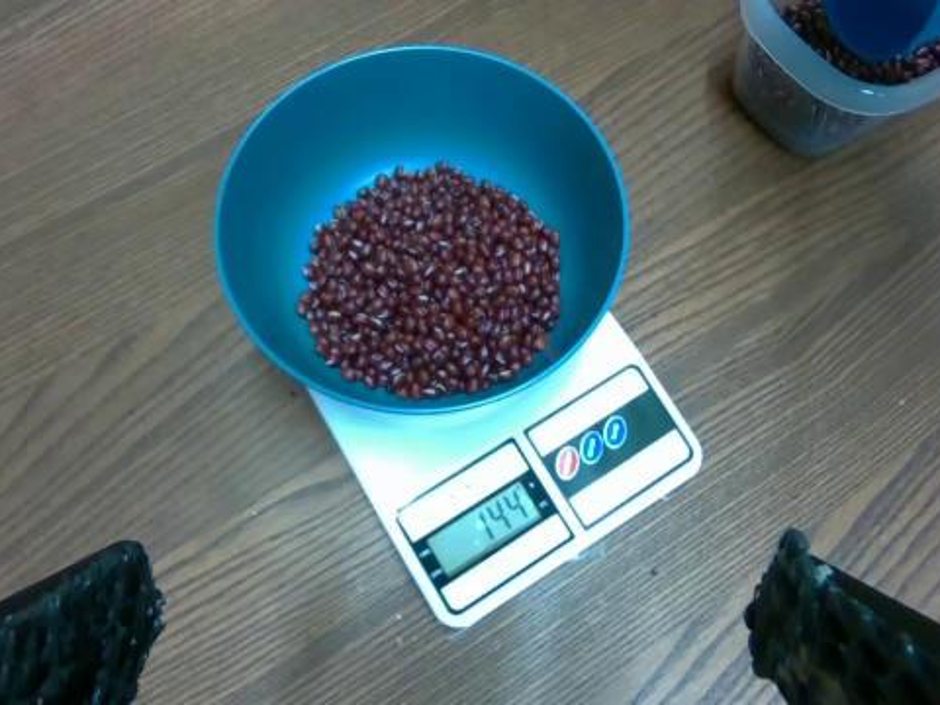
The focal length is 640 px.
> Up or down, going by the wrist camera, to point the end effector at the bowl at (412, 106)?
up
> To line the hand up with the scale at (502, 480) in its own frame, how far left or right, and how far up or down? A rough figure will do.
right: 1 inch, then down: 5 inches
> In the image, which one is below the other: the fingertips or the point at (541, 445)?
the fingertips
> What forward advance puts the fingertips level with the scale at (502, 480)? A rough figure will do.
7 inches
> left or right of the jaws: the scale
right
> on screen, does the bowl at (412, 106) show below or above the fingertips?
above
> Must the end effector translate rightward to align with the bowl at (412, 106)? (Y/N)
N
